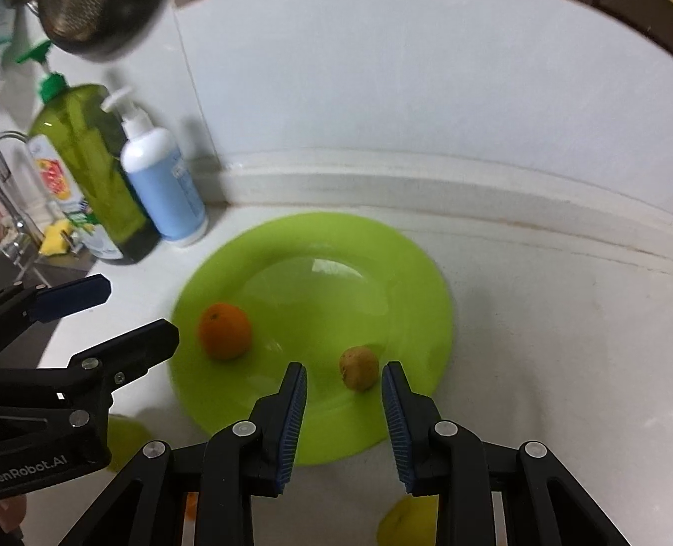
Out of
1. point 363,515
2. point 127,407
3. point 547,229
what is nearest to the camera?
point 363,515

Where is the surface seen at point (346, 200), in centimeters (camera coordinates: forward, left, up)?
(32.2, -1.1, 7.7)

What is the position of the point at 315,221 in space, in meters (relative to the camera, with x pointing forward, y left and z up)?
(0.285, 0.020, 0.048)

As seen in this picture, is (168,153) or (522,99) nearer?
(522,99)

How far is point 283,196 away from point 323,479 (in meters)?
0.280

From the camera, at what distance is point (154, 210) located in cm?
27.1

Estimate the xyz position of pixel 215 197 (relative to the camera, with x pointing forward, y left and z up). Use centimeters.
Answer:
(35.5, 15.0, 9.5)

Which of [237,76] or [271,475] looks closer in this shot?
[271,475]

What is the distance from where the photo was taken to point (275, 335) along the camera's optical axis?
0.747 feet

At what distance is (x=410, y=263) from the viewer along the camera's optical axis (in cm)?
24.3

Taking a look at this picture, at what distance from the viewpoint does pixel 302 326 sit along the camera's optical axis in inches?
9.10

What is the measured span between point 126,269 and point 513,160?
17.40 inches

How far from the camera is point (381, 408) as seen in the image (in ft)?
0.569

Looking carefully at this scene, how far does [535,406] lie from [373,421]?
11.9cm

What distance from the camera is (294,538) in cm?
13.4

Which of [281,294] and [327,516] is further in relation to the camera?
[281,294]

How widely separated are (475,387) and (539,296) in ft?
0.359

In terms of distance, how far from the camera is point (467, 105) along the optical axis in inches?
8.85

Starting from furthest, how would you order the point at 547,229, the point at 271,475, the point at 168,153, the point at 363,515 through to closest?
the point at 547,229 > the point at 168,153 > the point at 363,515 > the point at 271,475

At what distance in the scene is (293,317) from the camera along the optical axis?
236 mm

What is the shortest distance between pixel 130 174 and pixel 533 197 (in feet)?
1.297

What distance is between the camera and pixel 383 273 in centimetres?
24.9

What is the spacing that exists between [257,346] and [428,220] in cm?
20.5
